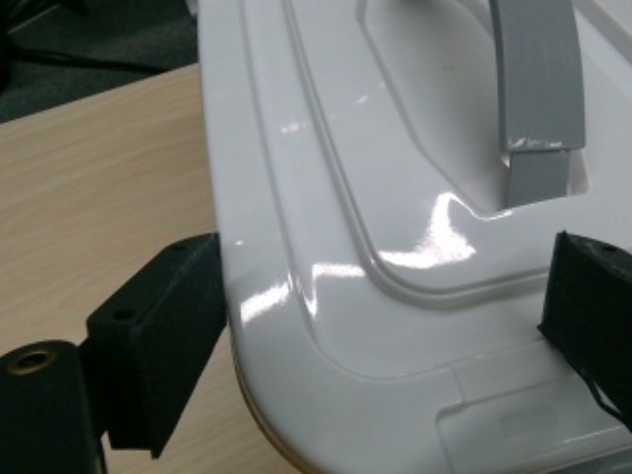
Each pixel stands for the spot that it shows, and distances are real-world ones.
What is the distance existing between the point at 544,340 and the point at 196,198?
24.4cm

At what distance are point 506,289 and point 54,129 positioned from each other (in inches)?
13.87

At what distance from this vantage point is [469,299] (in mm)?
107

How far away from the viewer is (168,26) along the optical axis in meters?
1.536

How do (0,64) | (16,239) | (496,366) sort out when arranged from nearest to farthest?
(496,366), (16,239), (0,64)

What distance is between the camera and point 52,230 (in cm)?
28.8

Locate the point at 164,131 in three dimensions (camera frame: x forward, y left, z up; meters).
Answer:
(0.331, 0.113, 0.079)

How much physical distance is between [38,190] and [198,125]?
0.117 meters

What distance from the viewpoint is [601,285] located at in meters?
0.077

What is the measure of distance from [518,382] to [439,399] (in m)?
0.018

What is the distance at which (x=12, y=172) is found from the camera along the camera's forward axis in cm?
31.8

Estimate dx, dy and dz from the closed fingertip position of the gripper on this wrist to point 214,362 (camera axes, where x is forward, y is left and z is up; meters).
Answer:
(0.119, 0.072, -0.059)

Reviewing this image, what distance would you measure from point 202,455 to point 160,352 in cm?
16.2

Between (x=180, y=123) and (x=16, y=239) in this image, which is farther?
(x=180, y=123)

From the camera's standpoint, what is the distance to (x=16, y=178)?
314 mm

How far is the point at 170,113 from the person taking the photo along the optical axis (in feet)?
1.119

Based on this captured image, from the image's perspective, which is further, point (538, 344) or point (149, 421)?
point (538, 344)

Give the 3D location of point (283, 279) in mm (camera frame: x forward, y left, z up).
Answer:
(103, 8, -10)

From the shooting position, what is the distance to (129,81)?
4.515 feet

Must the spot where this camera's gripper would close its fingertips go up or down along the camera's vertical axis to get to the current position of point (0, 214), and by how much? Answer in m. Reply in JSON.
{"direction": "up", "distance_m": 0.023}

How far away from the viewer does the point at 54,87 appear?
1381 millimetres

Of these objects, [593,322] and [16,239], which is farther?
[16,239]

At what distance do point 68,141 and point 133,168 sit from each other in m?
0.063

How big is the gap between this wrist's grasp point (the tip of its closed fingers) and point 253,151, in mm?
61

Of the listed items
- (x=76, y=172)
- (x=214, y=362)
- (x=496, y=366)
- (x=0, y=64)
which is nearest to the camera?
(x=496, y=366)

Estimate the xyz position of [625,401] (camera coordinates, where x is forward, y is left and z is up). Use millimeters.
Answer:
(71, -54, -29)

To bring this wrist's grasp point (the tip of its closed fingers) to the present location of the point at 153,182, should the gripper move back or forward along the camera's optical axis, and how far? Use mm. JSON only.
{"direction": "forward", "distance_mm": 191}
